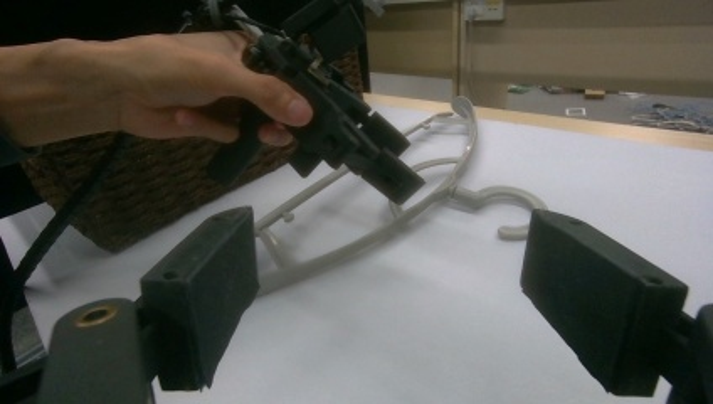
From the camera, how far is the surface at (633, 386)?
2.8 in.

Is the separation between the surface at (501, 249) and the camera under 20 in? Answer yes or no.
Yes.

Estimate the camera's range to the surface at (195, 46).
8.5 in.

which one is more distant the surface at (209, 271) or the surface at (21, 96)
The surface at (21, 96).

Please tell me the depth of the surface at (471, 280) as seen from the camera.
10.0 in.

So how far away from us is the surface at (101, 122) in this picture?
8.8 in.

